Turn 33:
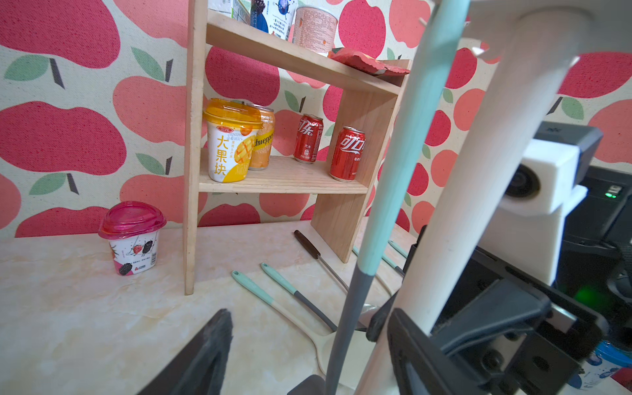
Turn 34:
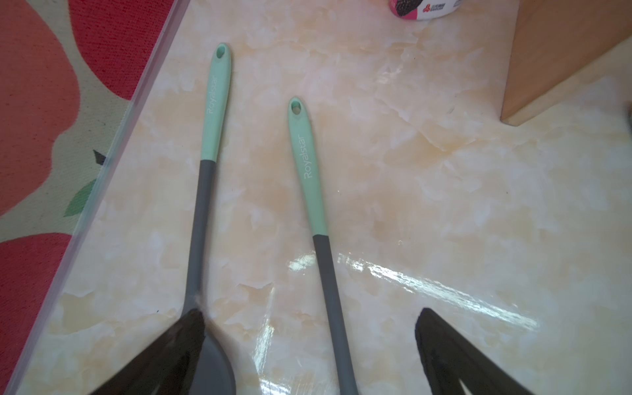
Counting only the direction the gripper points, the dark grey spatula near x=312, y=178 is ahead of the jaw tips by 9.7 centimeters.
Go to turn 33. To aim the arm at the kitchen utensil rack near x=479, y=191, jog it 5.3 centimeters right and 5.7 centimeters up.
